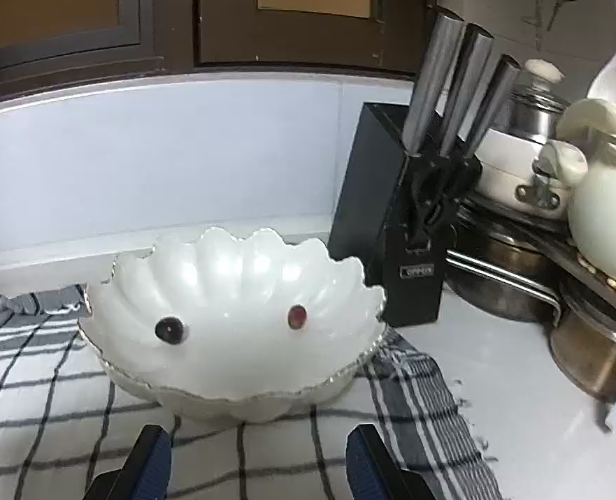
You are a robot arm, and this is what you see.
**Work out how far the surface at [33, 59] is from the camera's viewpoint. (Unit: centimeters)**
49.9 centimeters.

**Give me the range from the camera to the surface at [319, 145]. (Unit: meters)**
0.557 meters.

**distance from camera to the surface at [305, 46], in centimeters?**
55.5 centimeters.

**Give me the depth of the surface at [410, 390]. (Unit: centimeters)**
37.9 centimeters.

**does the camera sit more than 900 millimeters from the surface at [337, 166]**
No.

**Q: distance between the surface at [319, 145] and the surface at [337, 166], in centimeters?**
4.0 centimeters.

